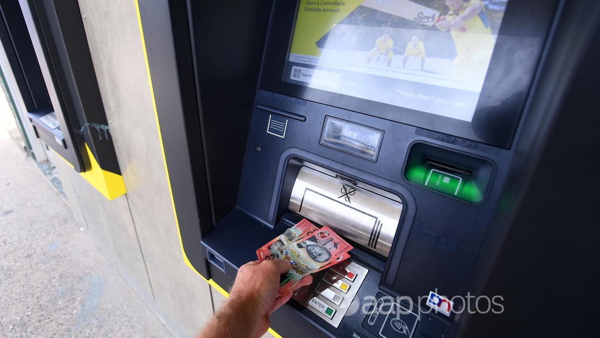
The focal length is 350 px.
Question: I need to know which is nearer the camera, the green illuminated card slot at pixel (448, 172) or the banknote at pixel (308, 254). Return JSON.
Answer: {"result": "green illuminated card slot"}

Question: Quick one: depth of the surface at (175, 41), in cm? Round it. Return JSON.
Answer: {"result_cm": 44}

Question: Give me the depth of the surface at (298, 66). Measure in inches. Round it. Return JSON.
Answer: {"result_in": 20}

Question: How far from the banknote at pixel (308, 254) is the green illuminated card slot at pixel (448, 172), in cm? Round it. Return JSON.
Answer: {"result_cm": 22}

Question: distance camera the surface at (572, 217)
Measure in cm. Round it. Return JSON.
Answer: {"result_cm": 26}

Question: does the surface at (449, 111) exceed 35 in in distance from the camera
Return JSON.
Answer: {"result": false}

